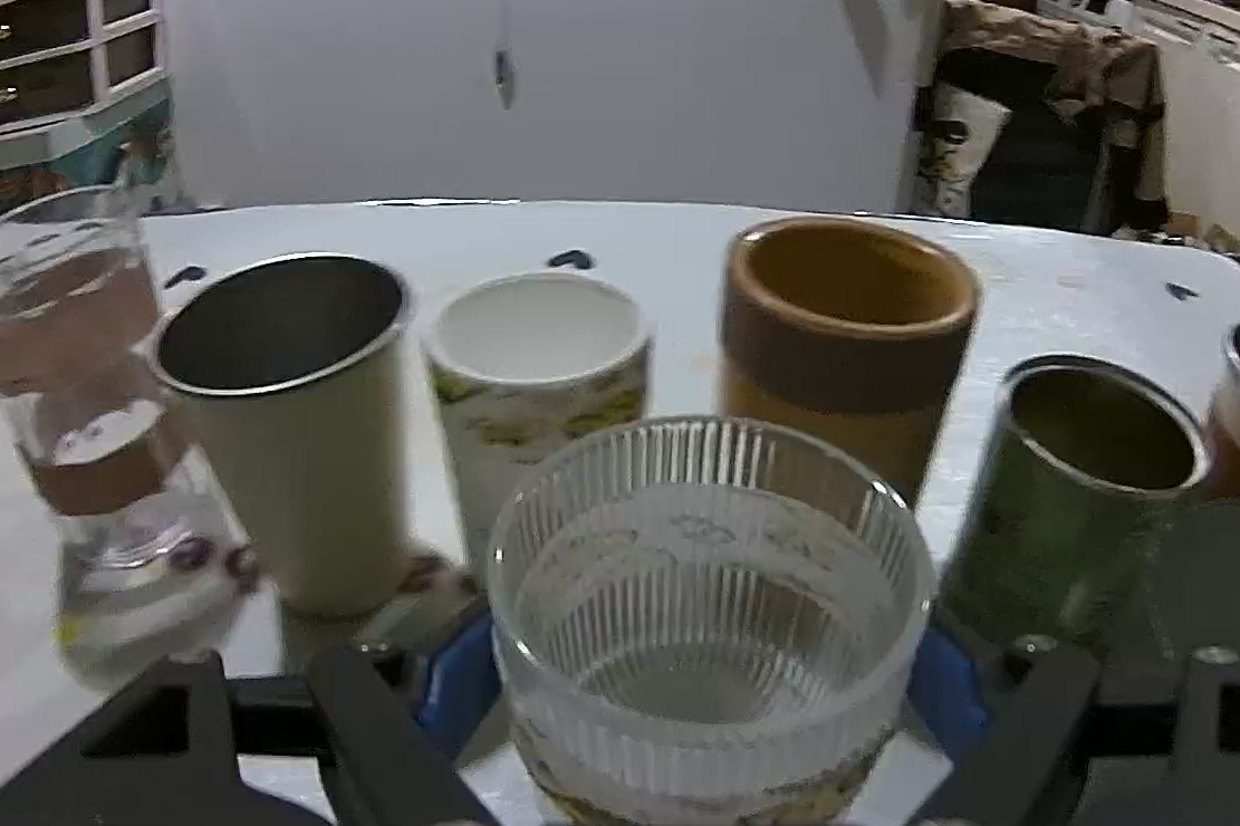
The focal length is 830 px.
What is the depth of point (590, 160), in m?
1.115
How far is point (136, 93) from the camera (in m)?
0.894
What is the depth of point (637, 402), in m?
0.218
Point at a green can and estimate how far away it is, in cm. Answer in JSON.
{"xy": [1104, 449], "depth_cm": 26.2}
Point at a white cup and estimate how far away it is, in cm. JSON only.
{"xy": [534, 363], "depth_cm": 21.0}
